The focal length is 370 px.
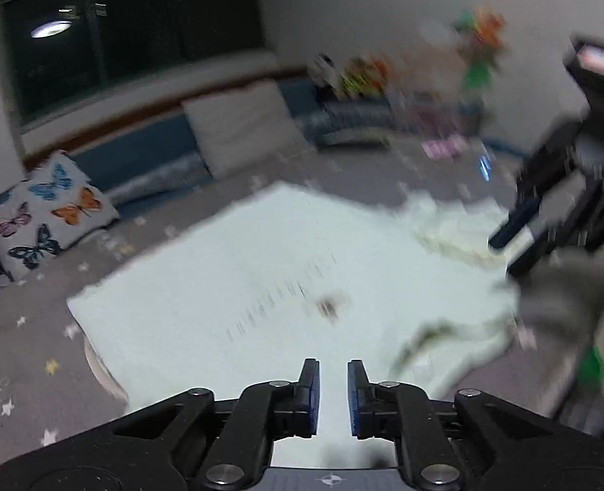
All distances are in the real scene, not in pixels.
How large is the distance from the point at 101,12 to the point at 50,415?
2.815m

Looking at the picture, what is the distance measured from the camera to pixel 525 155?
147.9 centimetres

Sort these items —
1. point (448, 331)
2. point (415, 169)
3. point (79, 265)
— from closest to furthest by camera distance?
point (448, 331) → point (79, 265) → point (415, 169)

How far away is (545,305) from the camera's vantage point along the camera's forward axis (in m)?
0.285

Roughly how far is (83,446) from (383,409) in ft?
0.272

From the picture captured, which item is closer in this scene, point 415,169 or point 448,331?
point 448,331

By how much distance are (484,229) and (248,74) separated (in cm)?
267.0

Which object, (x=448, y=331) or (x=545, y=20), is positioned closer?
(x=448, y=331)

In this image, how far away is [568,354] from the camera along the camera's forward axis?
0.764 feet

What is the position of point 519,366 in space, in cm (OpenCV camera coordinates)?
(16.7, 9.1, 23.8)

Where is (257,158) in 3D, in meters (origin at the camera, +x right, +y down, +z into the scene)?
(-0.248, -0.472, 1.972)

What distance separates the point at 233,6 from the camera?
2.535 meters

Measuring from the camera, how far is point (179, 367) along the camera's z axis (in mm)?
302

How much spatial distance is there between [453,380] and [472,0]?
185.0cm

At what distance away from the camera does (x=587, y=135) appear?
0.226 meters

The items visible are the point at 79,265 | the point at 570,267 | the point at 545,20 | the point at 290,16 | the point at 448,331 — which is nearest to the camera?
the point at 448,331

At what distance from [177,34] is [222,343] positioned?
2.827 metres

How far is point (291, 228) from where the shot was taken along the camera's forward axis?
0.490 meters

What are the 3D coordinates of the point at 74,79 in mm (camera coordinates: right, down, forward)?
(-1622, -1202, 2064)

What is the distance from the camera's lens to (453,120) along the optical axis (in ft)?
5.075

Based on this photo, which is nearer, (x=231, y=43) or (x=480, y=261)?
(x=480, y=261)

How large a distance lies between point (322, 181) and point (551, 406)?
20.24 inches

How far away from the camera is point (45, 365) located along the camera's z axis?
0.330 metres
